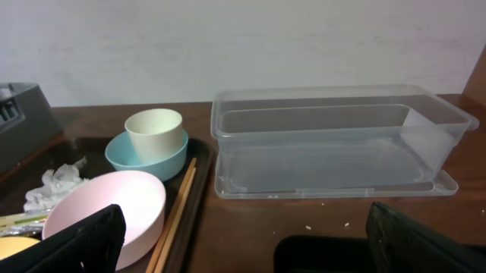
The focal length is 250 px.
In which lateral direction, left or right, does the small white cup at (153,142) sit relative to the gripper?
Left.

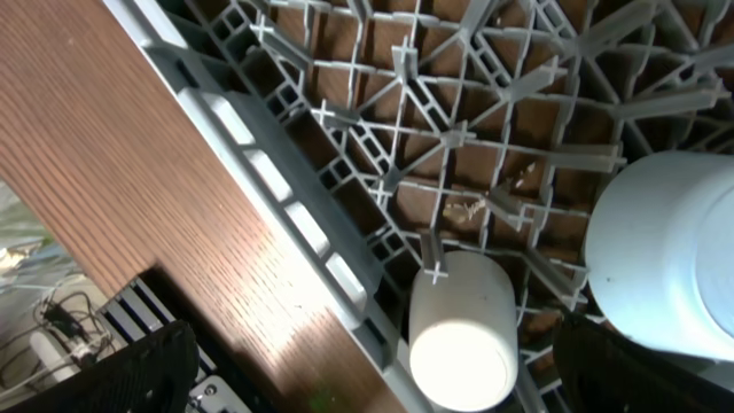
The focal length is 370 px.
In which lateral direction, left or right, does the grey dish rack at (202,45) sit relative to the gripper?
Left.

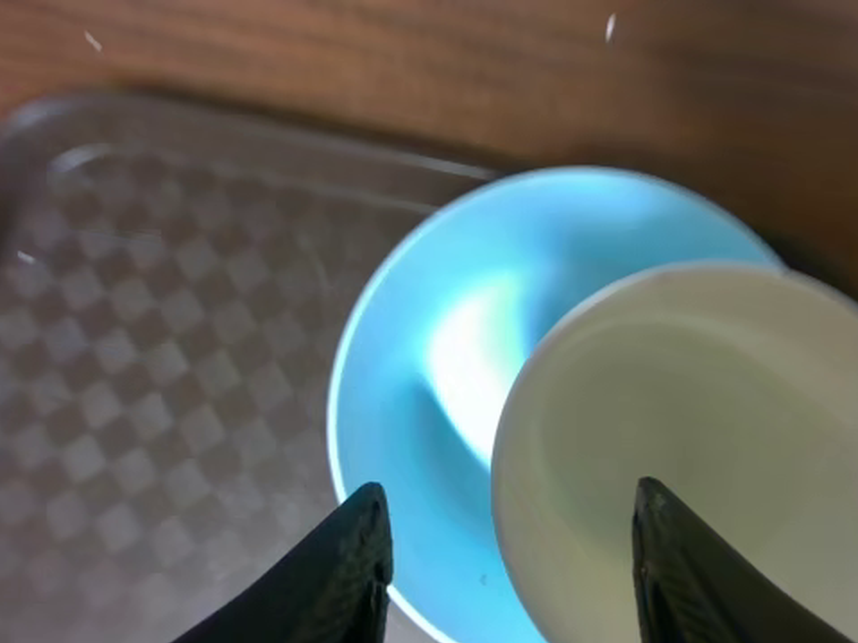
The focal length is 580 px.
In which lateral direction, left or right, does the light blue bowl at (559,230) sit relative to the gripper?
Right.

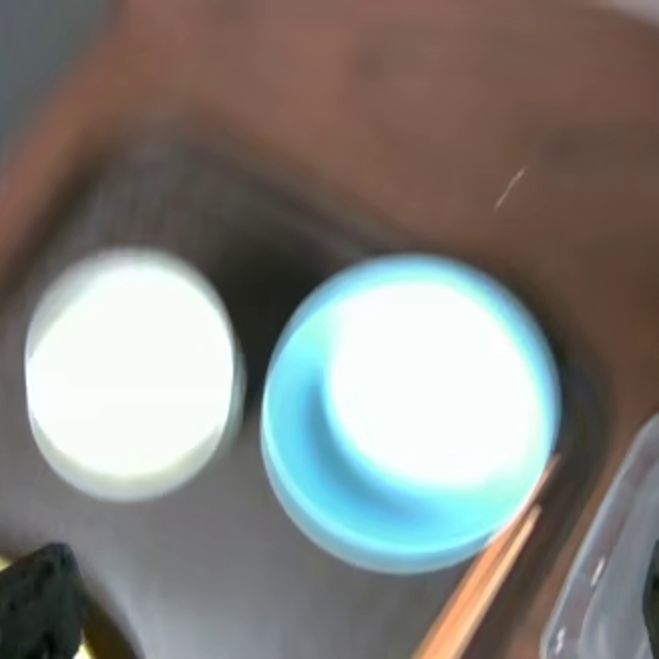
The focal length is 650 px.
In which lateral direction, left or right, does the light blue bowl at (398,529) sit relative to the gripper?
Right.

